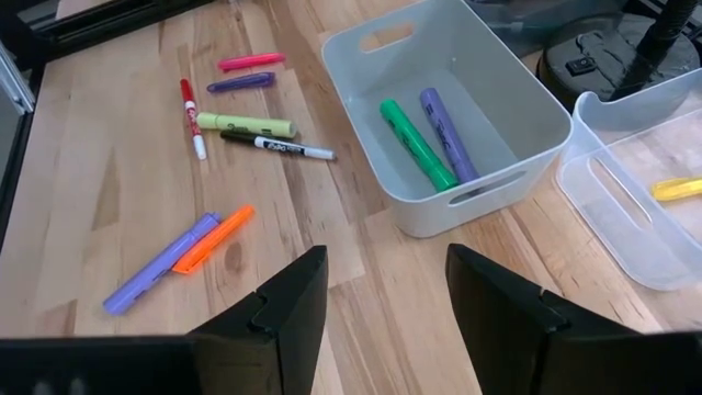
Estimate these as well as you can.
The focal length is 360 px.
1. Compute the x-y correction (tool frame, no approach) needed to point the gripper at the purple marker seen at (121,301). No need to be exact. Reply in plain English.
Jog 22 cm left and 14 cm down.
2. How far back from the lens is the green marker seen at (442,177)? No need to be exact. Reply in plain English.
Around 31 cm.
3. How far is the orange marker seen at (195,256) from the end effector fingertips? No need to be exact. Reply in plain English.
The gap is 27 cm.
4. What lateral offset do the fingertips have to make up to be aligned with the green marker seen at (442,177)? No need to be exact. Reply in plain English.
Roughly 6 cm right for the green marker seen at (442,177).
5. From where this photo was taken, how far away is the purple marker seen at (121,301)? No need to be exact. Reply in plain English.
That's 31 cm.
